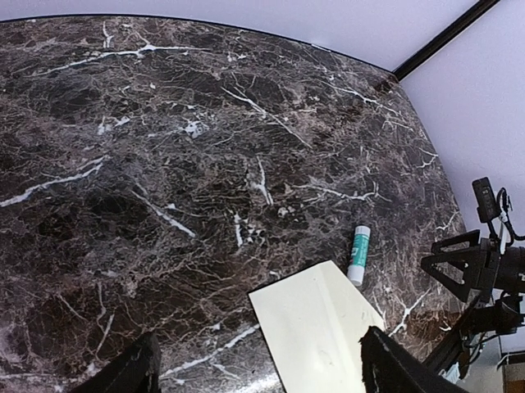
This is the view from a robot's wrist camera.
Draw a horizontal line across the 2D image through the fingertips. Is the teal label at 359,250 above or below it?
above
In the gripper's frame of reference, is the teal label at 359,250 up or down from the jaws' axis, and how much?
down: 13.5 cm
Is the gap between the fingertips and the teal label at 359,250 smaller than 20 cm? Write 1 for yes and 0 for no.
0
